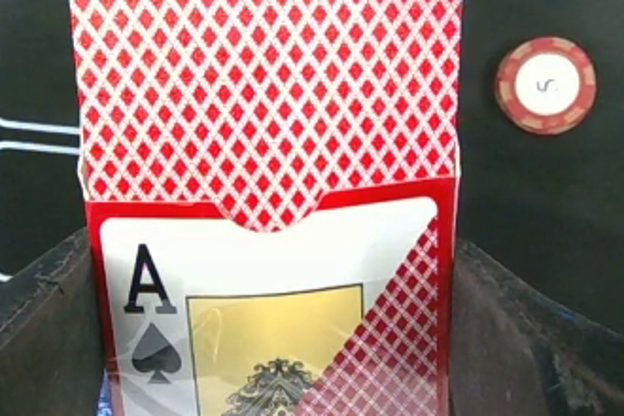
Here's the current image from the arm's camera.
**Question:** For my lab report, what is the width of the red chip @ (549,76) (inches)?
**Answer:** 1.7 inches

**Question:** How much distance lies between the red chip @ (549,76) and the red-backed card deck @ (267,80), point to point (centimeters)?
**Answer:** 23.2 centimeters

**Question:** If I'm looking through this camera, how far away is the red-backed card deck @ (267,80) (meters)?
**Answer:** 0.120 meters

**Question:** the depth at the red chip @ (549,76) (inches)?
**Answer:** 12.6 inches

